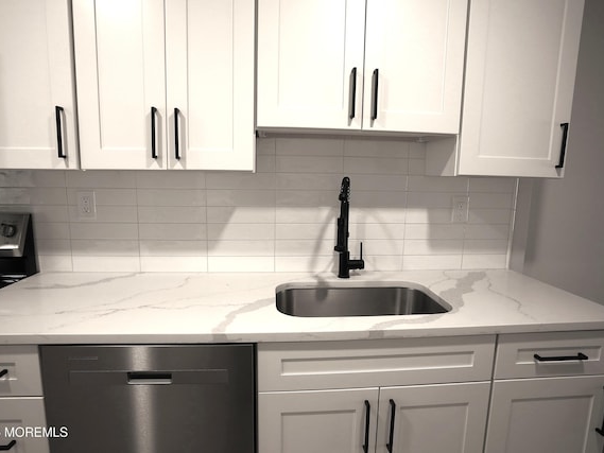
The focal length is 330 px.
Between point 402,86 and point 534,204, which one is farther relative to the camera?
point 534,204

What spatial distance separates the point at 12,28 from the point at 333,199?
51.8 inches

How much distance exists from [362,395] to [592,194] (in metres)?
1.78

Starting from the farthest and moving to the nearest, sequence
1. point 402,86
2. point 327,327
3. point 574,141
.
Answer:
point 574,141
point 402,86
point 327,327

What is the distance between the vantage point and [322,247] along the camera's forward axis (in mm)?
1578

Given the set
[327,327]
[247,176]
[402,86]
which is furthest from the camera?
[247,176]

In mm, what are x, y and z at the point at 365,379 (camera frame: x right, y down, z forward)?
(204, 489, 1044)

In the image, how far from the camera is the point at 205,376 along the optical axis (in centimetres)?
98

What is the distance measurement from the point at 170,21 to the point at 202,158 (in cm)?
46

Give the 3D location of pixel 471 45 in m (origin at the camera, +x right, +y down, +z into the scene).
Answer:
(0.63, -0.67, 1.20)

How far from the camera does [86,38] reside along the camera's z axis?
3.57ft

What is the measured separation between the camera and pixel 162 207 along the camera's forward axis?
4.88 feet

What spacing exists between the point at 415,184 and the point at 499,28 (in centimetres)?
67

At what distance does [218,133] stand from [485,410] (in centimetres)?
134

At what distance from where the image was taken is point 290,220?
1.55 metres

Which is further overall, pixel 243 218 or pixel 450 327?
pixel 243 218

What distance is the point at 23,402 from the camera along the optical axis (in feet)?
3.17

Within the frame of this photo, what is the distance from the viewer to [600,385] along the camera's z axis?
1.15 metres

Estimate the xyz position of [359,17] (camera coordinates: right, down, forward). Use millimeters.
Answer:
(200, -731, 1141)

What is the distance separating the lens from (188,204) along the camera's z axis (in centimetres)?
149

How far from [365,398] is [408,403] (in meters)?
0.15

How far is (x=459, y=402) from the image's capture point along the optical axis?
3.59ft
